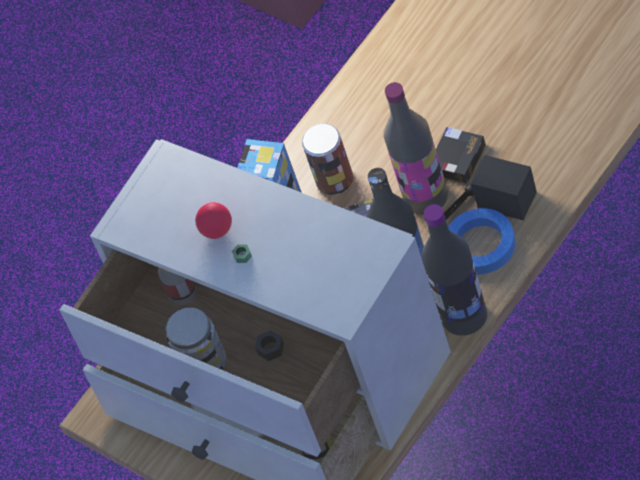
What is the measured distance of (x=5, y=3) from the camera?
617.0 cm

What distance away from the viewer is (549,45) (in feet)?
16.25

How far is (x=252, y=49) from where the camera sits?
5964 millimetres

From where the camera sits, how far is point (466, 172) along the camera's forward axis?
4.81m

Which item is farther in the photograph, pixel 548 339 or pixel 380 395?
pixel 548 339

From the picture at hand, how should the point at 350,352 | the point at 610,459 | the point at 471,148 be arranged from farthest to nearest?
the point at 610,459 → the point at 471,148 → the point at 350,352

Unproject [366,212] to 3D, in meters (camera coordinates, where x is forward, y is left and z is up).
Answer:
(4.797, -0.077, 0.046)

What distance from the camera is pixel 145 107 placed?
19.475 feet

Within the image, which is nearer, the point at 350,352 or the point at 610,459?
the point at 350,352

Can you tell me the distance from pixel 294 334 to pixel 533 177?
0.52m

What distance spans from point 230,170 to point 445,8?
70.1 cm

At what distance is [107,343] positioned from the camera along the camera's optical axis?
4.46 metres

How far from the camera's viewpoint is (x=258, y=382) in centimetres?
447.9

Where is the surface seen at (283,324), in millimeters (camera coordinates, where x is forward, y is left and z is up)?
(4530, 57, -133)

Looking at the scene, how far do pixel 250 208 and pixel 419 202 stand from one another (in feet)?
1.35

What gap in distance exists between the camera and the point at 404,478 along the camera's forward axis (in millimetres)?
5330

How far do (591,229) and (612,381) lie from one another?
0.34 metres

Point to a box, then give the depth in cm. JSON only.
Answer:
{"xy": [459, 153], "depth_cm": 483.1}
